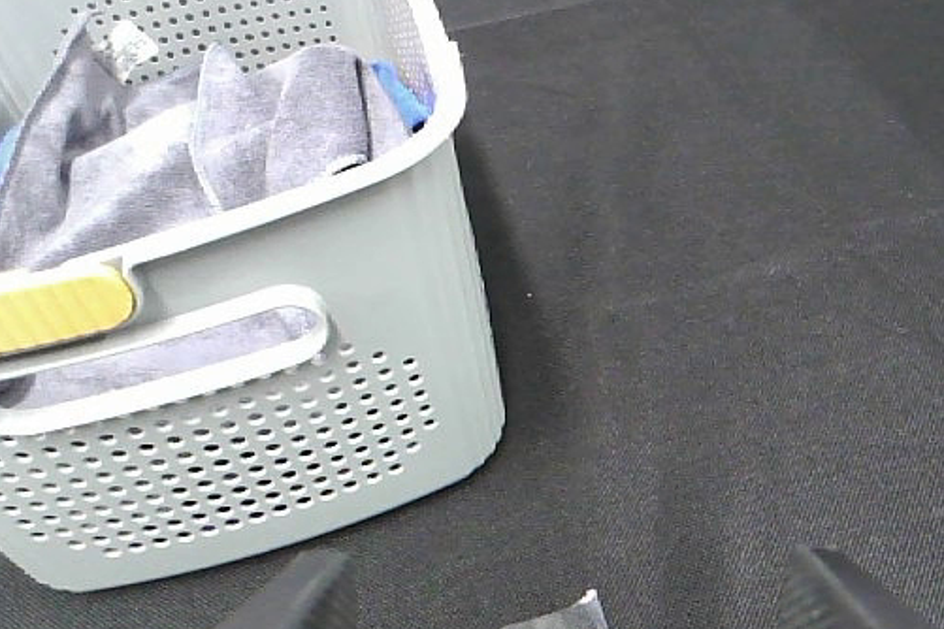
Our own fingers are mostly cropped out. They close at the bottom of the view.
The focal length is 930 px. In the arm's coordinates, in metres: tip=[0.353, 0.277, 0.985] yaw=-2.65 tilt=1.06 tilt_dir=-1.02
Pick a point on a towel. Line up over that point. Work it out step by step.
Towel: at (174, 149)
Where the gripper would land: below the picture
Gap right in the picture ~ -0.211 m
Gap up in the picture ~ 0.339 m
Picture right, in the arm's axes = (cos(yaw), sin(yaw)) = (cos(-2.65), sin(-2.65)) = (-0.882, -0.472)
Picture up, in the arm's axes = (-sin(yaw), cos(yaw)) = (0.472, -0.882)
Move = gap right * picture right + gap up * picture up = -0.211 * (-0.882, -0.472) + 0.339 * (0.472, -0.882) = (0.346, -0.199) m
Target = tip + move = (0.353, 0.277) + (0.346, -0.199) = (0.699, 0.078) m
Distance to move = sqrt(0.346**2 + (-0.199)**2) = 0.399 m
Already lined up (within 0.02 m)? 0.399 >= 0.02, so no
